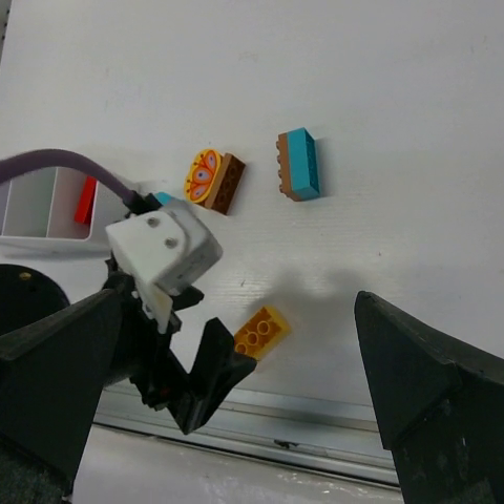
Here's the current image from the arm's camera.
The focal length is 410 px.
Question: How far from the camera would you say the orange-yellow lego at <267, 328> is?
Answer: 40.7 cm.

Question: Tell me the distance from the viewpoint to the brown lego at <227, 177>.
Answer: 45.5 cm.

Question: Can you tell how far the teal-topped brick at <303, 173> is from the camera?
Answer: 39.9 cm.

